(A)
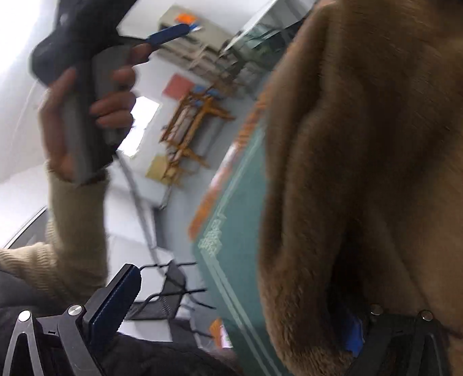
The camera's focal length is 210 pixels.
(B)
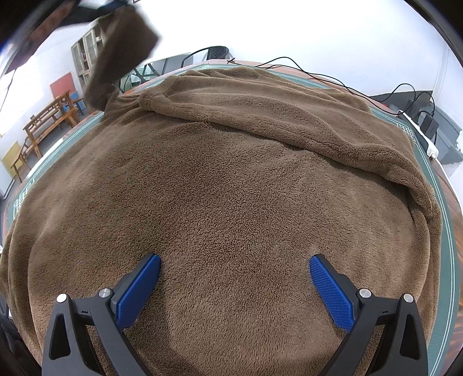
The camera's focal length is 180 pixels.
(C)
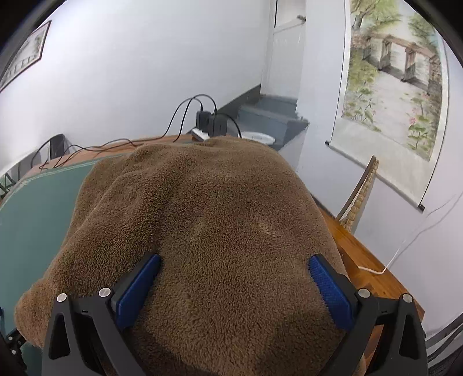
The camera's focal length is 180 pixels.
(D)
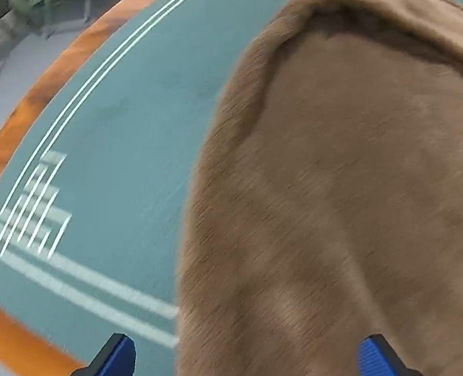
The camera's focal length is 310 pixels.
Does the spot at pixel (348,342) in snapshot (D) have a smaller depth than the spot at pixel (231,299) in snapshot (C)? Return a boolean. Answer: false
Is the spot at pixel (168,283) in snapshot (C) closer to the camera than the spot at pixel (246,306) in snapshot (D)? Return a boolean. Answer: true
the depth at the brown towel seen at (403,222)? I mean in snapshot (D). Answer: 16 cm
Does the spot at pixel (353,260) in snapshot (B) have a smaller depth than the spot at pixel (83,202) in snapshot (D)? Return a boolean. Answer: true
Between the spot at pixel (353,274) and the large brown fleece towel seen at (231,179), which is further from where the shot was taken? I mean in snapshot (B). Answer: the large brown fleece towel seen at (231,179)
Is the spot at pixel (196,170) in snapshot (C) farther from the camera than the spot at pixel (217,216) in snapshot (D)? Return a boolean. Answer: false
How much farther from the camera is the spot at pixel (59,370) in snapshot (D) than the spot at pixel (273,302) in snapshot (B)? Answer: 5 cm
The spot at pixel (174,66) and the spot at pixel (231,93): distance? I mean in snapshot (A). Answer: 148 cm
